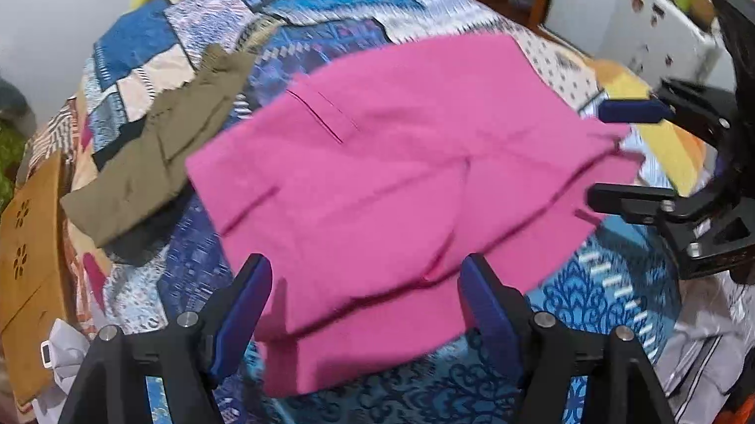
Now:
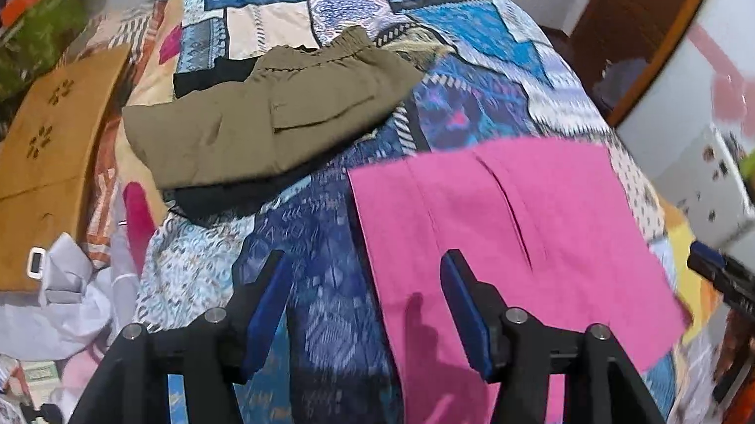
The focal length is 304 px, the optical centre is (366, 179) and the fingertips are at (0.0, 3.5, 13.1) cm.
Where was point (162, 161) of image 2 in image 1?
[96, 227]
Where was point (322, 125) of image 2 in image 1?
[195, 141]
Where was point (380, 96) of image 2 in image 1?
[231, 94]
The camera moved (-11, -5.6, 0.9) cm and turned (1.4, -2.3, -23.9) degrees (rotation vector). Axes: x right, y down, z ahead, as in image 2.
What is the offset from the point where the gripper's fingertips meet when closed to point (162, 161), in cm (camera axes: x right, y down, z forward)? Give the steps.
Same point in image 1: (96, 227)
Lens distortion: too large to triangulate
Estimated depth ≈ 27.1 cm
Right of the camera ≈ -21.8 cm
Down from the camera ≈ -1.9 cm
From the fingertips = (right, down, depth) - fingertips = (-21.8, -1.9, 27.1) - (0.0, 3.5, 13.1) = (-21.8, -5.4, 14.0) cm
Would closing now pinch that exact spot? no
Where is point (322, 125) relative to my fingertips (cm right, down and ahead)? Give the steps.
Same point in image 1: (195, 141)
Lens distortion: too large to triangulate
Estimated depth ≈ 32.0 cm
Right of the camera ≈ -4.8 cm
Down from the camera ≈ -5.8 cm
From the fingertips = (right, down, depth) - fingertips = (-4.8, -5.8, 32.0) - (0.0, 3.5, 13.1) = (-4.8, -9.3, 18.9) cm
Would closing now pinch that exact spot? no
